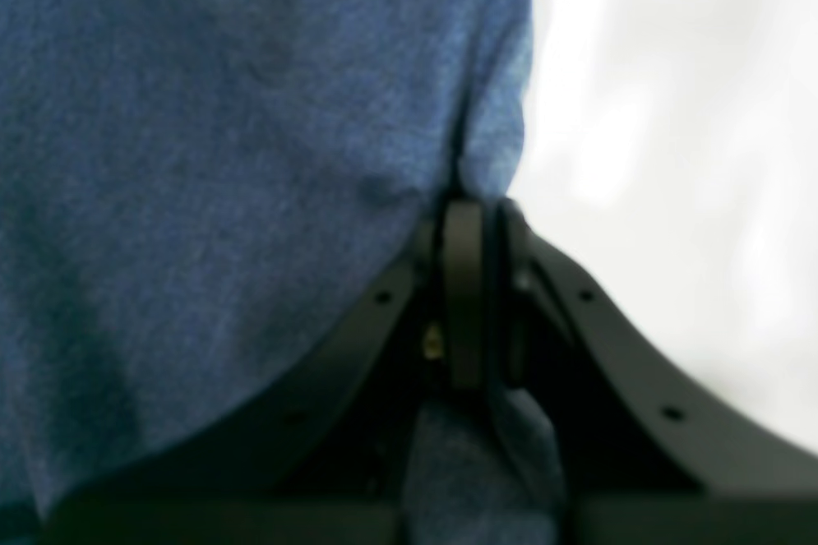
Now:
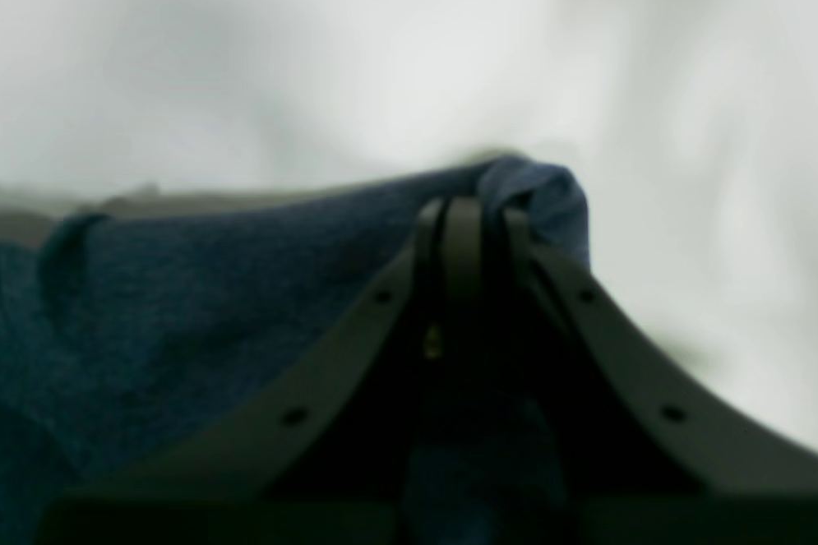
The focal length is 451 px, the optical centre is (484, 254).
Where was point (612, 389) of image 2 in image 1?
on the gripper
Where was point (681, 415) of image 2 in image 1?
on the gripper
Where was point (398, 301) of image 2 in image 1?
on the gripper
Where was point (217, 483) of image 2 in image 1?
on the gripper
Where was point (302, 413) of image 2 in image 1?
on the gripper
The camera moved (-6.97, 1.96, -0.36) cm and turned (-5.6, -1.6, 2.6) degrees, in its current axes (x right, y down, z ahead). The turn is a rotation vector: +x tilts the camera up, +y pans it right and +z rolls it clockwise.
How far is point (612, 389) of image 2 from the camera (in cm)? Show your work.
In image 1: it moves with the camera, so can't triangulate
Estimated depth: about 6.2 cm
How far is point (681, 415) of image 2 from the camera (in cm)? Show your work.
In image 1: it moves with the camera, so can't triangulate
Estimated depth: about 5.8 cm
